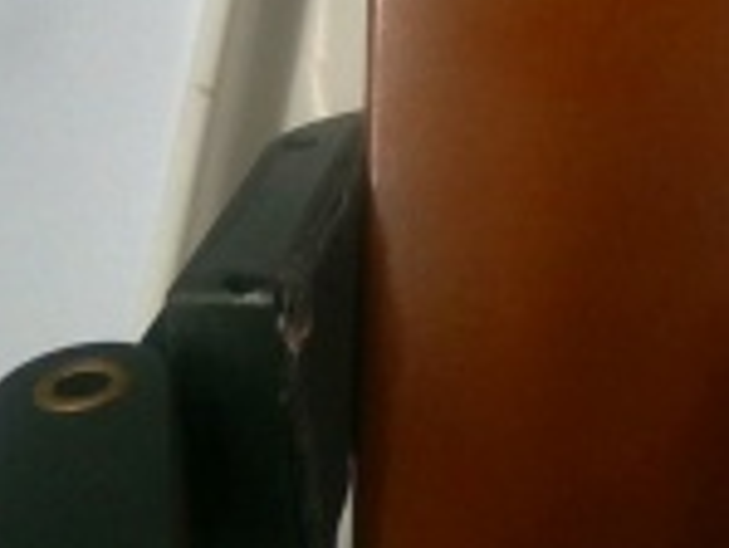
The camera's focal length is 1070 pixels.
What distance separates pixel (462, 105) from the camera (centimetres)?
8.5
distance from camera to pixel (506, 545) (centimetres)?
8.1
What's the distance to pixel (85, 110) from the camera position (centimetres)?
24.3
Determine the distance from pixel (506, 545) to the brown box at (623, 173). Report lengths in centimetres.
3.0
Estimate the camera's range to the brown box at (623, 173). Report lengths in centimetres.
8.3
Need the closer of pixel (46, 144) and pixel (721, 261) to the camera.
pixel (721, 261)
